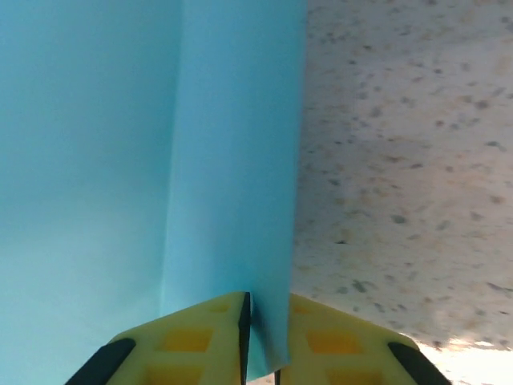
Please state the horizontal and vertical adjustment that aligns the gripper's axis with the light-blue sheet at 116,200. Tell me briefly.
Approximately 6.2 cm to the left and 0.9 cm up.
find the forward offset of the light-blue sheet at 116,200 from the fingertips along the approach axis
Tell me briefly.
About 4.9 cm, forward only.
